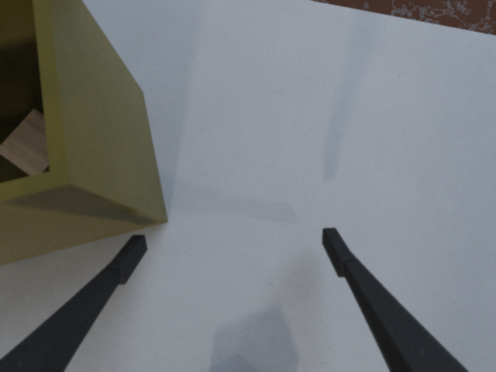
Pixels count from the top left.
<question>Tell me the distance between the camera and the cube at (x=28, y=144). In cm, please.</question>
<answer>13.5 centimetres.</answer>
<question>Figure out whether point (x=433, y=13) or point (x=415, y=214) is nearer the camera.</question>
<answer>Point (x=415, y=214).</answer>
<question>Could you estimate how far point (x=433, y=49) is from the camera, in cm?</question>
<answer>17.8 centimetres.</answer>
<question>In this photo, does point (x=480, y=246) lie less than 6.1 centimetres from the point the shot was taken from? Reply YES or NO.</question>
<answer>NO.</answer>
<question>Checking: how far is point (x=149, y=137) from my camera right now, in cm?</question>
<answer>16.0 centimetres.</answer>
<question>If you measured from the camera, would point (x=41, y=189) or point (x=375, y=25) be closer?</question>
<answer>Point (x=41, y=189).</answer>
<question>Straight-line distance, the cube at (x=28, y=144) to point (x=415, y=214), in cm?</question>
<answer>19.8 centimetres.</answer>
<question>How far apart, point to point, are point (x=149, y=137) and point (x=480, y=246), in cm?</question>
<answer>18.7 centimetres.</answer>
